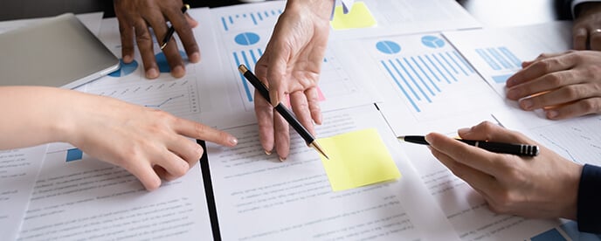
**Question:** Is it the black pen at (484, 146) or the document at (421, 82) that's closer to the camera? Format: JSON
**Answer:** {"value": "black pen"}

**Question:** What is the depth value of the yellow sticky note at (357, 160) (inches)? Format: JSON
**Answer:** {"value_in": 20.0}

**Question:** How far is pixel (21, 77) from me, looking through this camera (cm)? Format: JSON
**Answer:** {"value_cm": 57.3}

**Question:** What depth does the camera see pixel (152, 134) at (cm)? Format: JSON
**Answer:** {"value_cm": 48.3}

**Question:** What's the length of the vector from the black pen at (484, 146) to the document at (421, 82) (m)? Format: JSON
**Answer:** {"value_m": 0.159}

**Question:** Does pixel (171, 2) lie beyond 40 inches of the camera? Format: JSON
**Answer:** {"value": false}

